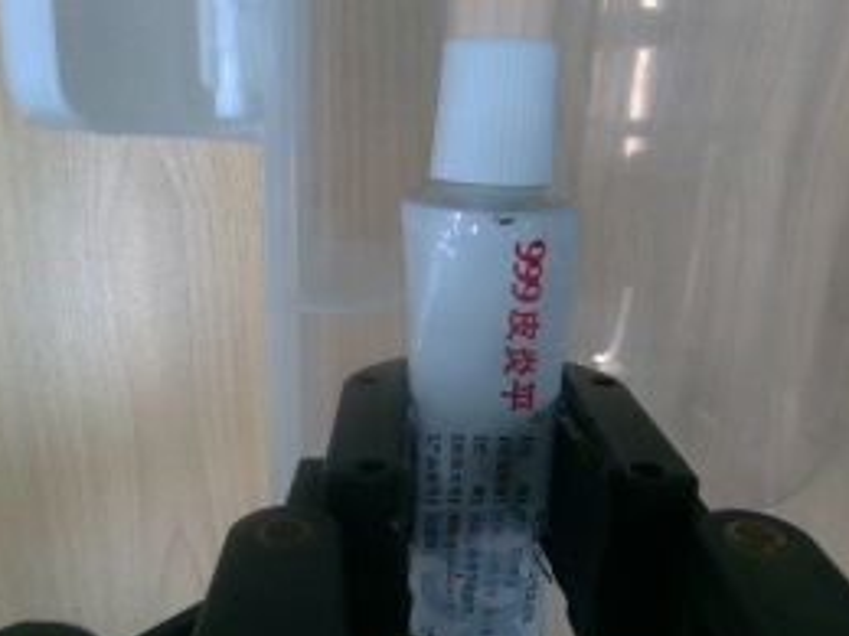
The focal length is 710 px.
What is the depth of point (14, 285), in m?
0.210
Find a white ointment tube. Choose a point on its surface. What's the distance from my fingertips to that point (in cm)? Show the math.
Where the fingertips would meet: pixel (463, 432), depth ≈ 11.2 cm
White ointment tube: pixel (488, 220), depth ≈ 7.8 cm
Ahead = object depth - fingertip depth = 7.8 - 11.2 = -3.4 cm
Right of the fingertips ≈ 0.0 cm
Down from the fingertips ≈ -2.5 cm
Distance = sqrt(ahead^2 + right^2 + down^2) = sqrt((-3.4)^2 + 0.0^2 + (-2.5)^2) = 4.2 cm
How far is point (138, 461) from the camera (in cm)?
23.1
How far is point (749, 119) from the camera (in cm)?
21.1
